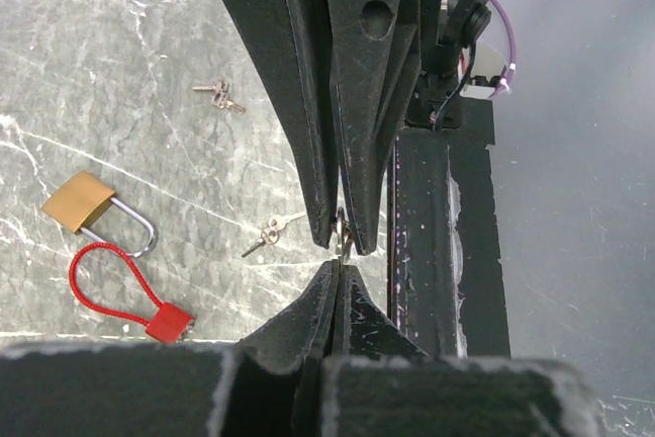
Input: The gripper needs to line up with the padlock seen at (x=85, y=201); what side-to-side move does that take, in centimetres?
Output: left 27.9 centimetres
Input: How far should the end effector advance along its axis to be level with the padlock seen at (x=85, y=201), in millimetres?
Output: 213 millimetres
